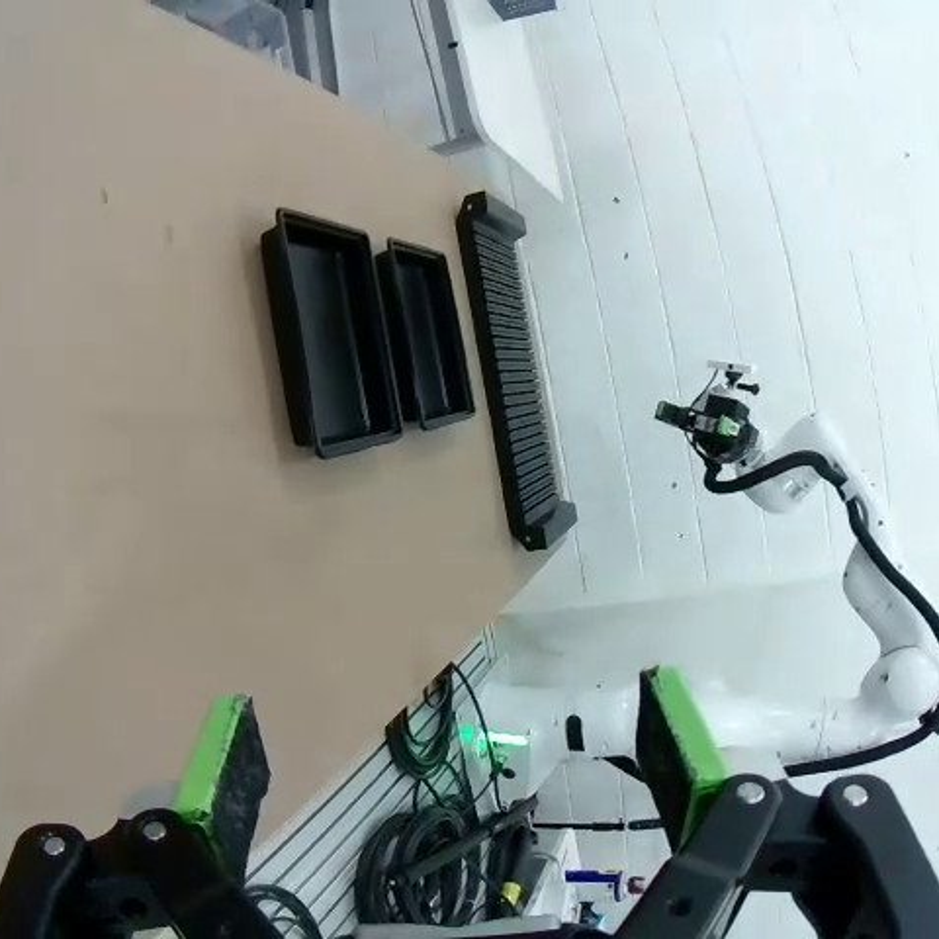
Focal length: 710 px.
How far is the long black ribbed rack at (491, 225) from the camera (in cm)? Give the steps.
Actual size ≈ 47.2 cm
Edges: (484, 191), (547, 546)
Size in the image = √((547 − 484)² + (546 − 191)²) = 361 px
Depth = focal length × actual size / size in the image = 710 × 47.2 / 361 = 92.8 cm
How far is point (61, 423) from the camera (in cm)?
32.7
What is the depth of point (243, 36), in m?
1.728
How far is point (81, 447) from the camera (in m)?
0.338
